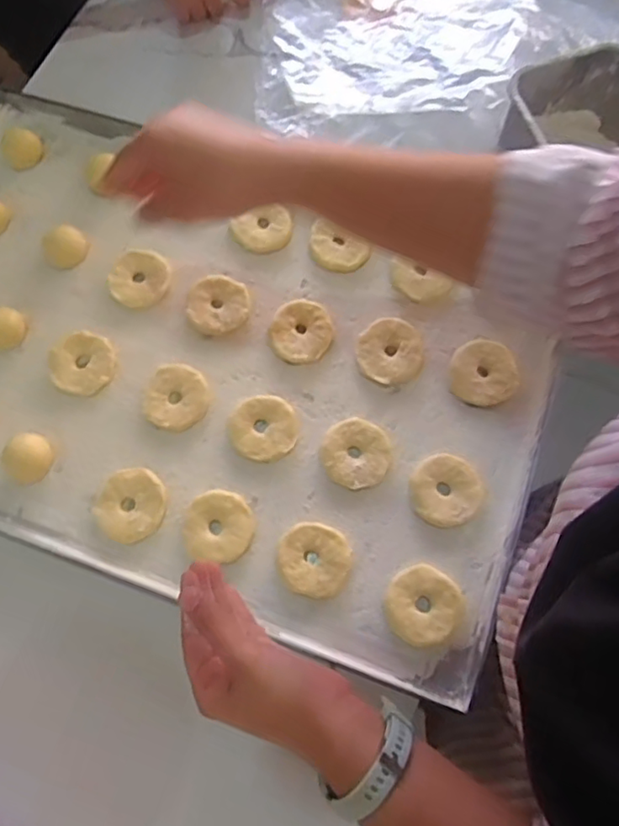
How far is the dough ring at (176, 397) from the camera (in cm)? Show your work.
Edge pixels: (142, 401), (210, 401)
True size ≈ 5.9 cm
Apparent size = 210 − 142 = 68 px
Focal length ≈ 600 px
Depth = focal length × true size ÷ apparent size = 600 × 5.9 ÷ 68 = 52.1 cm
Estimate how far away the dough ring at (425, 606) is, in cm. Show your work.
Edge pixels: (425, 563), (425, 648)
True size ≈ 6.6 cm
Apparent size = 648 − 563 = 85 px
Depth = focal length × true size ÷ apparent size = 600 × 6.6 ÷ 85 = 46.6 cm
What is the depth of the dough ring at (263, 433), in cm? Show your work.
Edge pixels: (227, 428), (299, 428)
True size ≈ 6.2 cm
Apparent size = 299 − 227 = 72 px
Depth = focal length × true size ÷ apparent size = 600 × 6.2 ÷ 72 = 51.7 cm
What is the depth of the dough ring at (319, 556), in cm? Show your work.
Edge pixels: (314, 522), (314, 599)
True size ≈ 6.2 cm
Apparent size = 599 − 522 = 77 px
Depth = focal length × true size ÷ apparent size = 600 × 6.2 ÷ 77 = 48.3 cm
